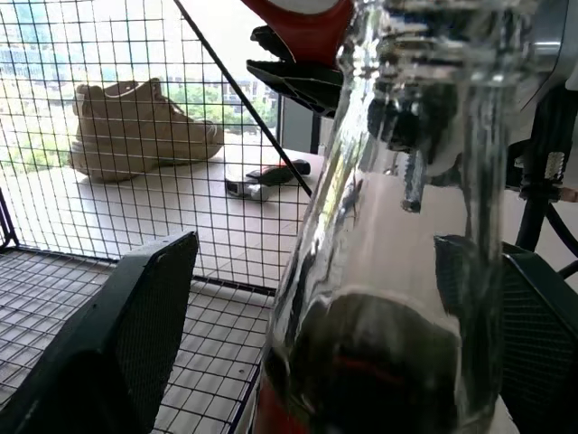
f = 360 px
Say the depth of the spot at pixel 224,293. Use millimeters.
256 millimeters

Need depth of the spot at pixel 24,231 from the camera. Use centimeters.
33.8 centimeters

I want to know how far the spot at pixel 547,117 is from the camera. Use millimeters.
141 millimeters

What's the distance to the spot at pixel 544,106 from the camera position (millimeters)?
140 millimeters

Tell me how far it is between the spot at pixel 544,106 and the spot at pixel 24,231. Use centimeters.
41.2 centimeters

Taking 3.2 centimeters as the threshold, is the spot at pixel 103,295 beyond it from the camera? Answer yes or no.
yes

